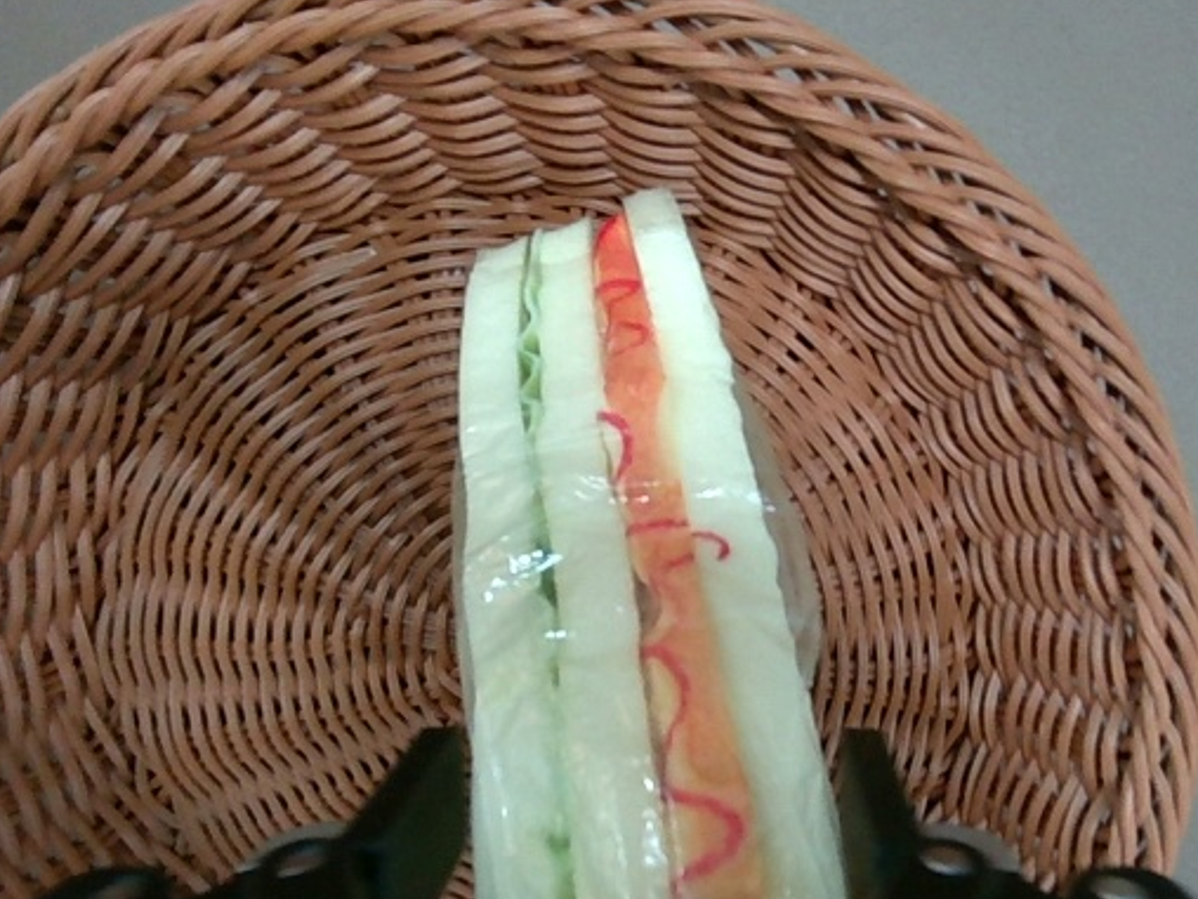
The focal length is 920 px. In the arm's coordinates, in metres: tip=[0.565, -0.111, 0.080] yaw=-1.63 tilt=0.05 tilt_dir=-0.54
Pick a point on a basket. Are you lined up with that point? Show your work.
Basket: pixel (201, 435)
Going straight down, the gripper lands at: (657, 765)
Gap right in the image ≈ -0.112 m
Gap up in the image ≈ 0.055 m
Image right, in the arm's axes = (cos(yaw), sin(yaw)) = (cos(-1.63), sin(-1.63)) = (-0.059, -0.998)
Image up, in the arm's axes = (-sin(yaw), cos(yaw)) = (0.998, -0.059)
Move = gap right * image right + gap up * image up = -0.112 * (-0.059, -0.998) + 0.055 * (0.998, -0.059) = (0.061, 0.109) m
Goal = tip + move = (0.565, -0.111) + (0.061, 0.109) = (0.626, -0.002) m
Length of the move = sqrt(0.061^2 + 0.109^2) = 0.125 m
Lined up (within 0.02 m)? 0.125 >= 0.02, so no
